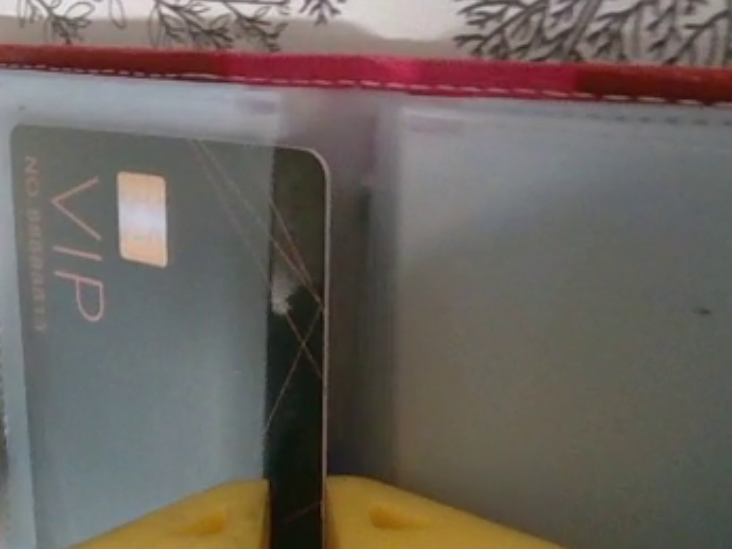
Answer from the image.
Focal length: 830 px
Which object has the greater depth, the point at x=629, y=39 or the glossy black card at x=143, y=331?

the glossy black card at x=143, y=331

Where in the image can you see the red holder?

x=663, y=331

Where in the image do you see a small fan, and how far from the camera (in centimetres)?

can't see any small fan

